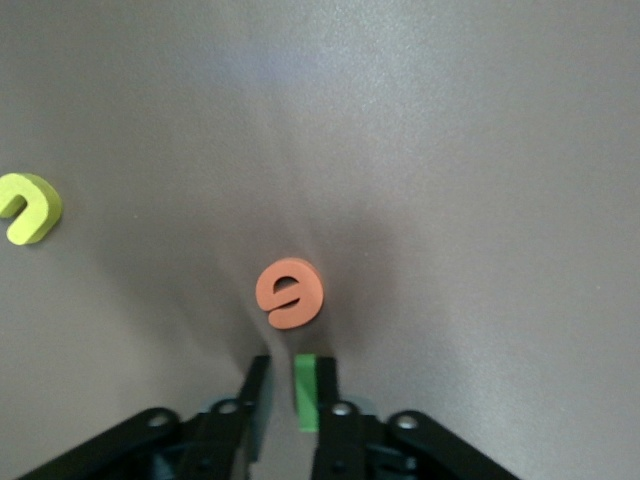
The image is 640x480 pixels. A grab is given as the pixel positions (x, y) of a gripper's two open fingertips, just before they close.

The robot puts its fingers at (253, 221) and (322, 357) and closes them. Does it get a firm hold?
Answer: Yes

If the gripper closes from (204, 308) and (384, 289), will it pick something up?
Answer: Yes

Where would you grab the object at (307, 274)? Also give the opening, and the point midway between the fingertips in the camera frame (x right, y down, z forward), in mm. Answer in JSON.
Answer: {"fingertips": [[236, 263], [346, 316]], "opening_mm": 48, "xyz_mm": [-12, 19, 152]}

